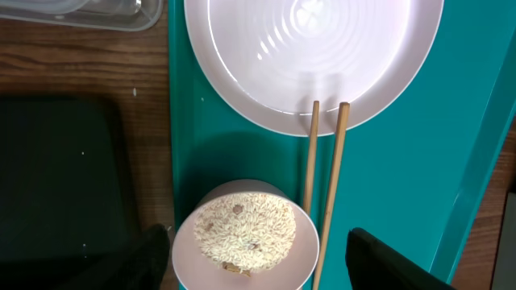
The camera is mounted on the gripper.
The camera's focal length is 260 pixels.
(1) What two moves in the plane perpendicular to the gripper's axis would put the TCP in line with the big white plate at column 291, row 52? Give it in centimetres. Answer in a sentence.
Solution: The in-plane displacement from the gripper axis to the big white plate at column 291, row 52 amounts to 2.6 centimeters right and 4.7 centimeters up.
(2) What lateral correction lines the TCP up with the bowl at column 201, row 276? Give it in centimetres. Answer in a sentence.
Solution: In the left-right direction, the bowl at column 201, row 276 is displaced from the claw by 5.0 centimeters left.
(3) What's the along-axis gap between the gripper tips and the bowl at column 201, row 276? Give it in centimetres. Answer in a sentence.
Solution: The gripper's remaining advance to be level with the bowl at column 201, row 276 is 8.6 centimeters.
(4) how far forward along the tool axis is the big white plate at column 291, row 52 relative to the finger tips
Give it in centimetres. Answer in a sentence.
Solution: The approach depth from the fingertips to the big white plate at column 291, row 52 is about 14.6 centimeters.
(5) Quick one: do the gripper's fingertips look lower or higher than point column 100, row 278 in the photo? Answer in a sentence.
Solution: The gripper's fingertips are higher in the photo.
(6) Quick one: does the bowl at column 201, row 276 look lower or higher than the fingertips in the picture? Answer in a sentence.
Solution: The bowl at column 201, row 276 is lower in the picture.
